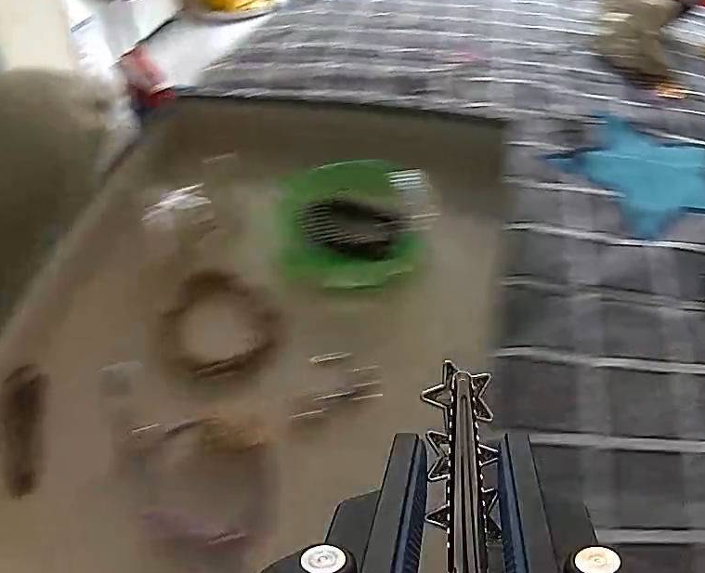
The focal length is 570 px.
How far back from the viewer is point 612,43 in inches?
15.85

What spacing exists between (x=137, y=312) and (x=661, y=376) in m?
0.241

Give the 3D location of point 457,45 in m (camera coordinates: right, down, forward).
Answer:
(0.079, -0.196, 0.433)

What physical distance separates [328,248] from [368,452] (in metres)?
0.090

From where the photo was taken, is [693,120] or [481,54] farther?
[481,54]

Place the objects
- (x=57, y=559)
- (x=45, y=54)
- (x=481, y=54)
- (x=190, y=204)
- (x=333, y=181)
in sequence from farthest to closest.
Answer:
1. (x=45, y=54)
2. (x=481, y=54)
3. (x=333, y=181)
4. (x=190, y=204)
5. (x=57, y=559)

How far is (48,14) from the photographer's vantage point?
0.985 m

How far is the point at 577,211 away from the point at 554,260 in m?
0.042

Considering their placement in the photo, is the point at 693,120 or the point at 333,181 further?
the point at 693,120

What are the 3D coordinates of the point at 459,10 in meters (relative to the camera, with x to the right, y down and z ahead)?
(0.091, -0.261, 0.491)

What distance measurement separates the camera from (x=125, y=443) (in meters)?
0.217

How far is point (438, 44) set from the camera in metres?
0.436

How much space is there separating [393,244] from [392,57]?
23.6cm

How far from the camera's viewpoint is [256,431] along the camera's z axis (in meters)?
0.215

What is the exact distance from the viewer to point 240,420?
0.218 metres

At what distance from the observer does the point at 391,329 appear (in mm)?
245

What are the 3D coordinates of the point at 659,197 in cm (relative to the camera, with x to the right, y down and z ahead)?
(17.7, -5.4, 29.8)

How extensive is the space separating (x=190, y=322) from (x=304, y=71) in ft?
0.792

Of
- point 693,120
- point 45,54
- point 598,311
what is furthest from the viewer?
point 45,54

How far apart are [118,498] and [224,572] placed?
0.176 feet

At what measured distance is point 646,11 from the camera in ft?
1.244

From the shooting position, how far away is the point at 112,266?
0.284m

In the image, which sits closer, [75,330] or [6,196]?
[75,330]
